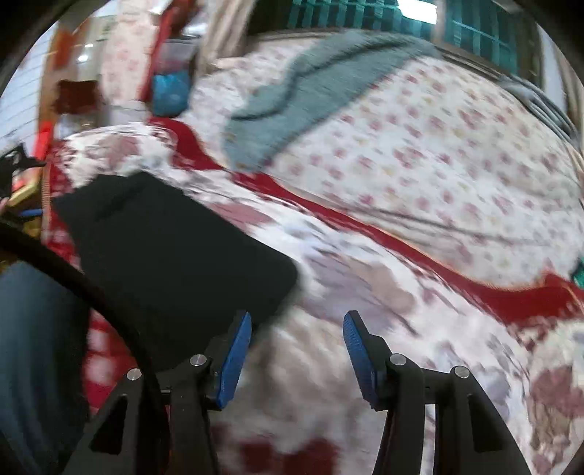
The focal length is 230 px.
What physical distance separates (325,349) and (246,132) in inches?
23.48

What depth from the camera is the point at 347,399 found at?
0.12 meters

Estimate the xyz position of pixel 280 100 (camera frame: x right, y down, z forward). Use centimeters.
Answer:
(-3.5, -42.9, 49.9)

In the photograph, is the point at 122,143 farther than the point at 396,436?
Yes

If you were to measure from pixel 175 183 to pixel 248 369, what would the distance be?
32.8 centimetres

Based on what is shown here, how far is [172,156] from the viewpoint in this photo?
535mm

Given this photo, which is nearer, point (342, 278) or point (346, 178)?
point (342, 278)

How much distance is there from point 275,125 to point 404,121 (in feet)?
1.07

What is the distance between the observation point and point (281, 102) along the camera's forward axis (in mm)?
503

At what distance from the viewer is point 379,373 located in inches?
2.77

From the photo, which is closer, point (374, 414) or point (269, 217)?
point (374, 414)

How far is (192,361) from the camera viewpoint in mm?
74

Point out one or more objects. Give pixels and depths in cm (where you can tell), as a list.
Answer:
- blanket (365, 293): 20.1 cm
- pants (175, 249)

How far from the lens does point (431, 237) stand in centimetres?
38.5

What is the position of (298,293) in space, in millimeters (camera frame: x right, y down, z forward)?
(4, 29, 187)

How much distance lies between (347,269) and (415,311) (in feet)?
0.27

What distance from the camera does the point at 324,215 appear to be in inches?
15.61

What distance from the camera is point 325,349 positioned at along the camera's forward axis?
0.14 metres
